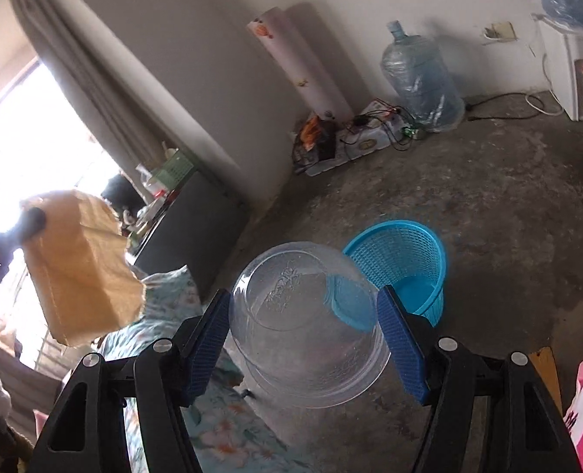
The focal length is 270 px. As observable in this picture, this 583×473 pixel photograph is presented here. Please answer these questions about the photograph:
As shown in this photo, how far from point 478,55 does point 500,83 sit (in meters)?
0.17

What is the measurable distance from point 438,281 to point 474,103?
39.46 inches

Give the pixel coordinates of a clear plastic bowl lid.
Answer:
(306,322)

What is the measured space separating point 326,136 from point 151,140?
0.98 m

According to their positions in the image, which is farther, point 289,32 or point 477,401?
point 289,32

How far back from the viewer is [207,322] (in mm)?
91

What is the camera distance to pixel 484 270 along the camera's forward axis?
21.65 inches

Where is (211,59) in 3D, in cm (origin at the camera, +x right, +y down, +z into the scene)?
(-43.3, -92.2, 112.7)

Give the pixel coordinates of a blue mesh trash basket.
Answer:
[406, 261]

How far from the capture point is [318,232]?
1.06 meters

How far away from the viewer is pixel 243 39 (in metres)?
1.23

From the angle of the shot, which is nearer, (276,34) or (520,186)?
(520,186)

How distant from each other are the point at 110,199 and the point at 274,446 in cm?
166.5

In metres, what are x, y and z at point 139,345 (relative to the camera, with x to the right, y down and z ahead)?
(-0.251, 0.180, 0.361)

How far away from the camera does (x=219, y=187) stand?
139.5 centimetres

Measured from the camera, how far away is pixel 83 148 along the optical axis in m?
1.88

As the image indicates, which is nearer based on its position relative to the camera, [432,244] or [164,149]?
[432,244]

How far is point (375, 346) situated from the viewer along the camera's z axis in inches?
4.88

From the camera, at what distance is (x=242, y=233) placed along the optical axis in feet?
4.71
